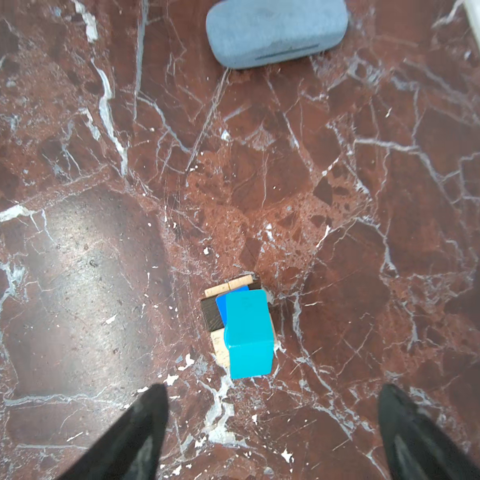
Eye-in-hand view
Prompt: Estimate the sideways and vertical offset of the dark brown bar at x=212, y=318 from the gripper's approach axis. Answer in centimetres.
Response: The alignment correction needed for the dark brown bar at x=212, y=318 in the tool frame is 5.3 centimetres to the left and 9.0 centimetres down.

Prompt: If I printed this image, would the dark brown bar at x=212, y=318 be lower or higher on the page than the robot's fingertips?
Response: The dark brown bar at x=212, y=318 is higher in the image.

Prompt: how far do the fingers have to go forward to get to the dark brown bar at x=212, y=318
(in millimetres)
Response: Still 139 millimetres.

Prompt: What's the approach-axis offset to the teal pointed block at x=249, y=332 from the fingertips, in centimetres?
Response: 7.4 centimetres along the approach axis.

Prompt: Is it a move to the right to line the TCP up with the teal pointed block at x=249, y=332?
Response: No

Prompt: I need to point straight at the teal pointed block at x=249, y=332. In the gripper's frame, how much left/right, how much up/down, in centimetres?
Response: Move 1.2 centimetres to the left and 4.4 centimetres down.

